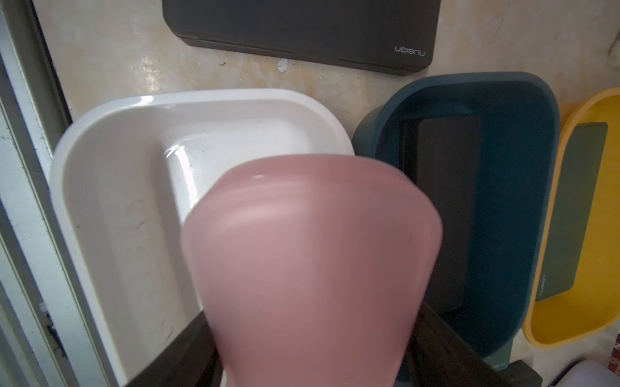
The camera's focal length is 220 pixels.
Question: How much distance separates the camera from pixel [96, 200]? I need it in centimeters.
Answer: ~13.4 cm

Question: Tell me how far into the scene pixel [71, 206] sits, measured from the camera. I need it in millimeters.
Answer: ~118 mm

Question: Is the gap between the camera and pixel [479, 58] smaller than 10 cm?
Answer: No

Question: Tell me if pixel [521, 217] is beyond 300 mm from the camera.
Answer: No

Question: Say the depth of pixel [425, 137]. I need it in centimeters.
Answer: ~18.5 cm

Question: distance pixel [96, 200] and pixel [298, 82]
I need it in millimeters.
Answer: ~159 mm

